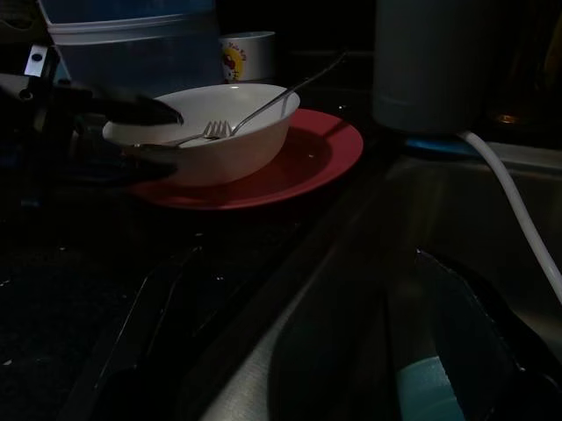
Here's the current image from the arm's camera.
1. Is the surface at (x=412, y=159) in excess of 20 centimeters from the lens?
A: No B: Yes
B
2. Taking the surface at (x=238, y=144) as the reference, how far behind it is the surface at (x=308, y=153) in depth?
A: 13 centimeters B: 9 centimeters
B
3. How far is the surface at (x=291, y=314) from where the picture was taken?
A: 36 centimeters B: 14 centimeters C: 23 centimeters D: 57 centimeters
C
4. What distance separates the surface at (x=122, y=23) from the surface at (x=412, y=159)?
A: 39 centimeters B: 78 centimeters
A
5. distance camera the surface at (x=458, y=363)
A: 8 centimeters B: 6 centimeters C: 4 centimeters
A
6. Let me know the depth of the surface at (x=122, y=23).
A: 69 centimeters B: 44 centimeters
B
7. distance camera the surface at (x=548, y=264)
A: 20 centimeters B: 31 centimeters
B
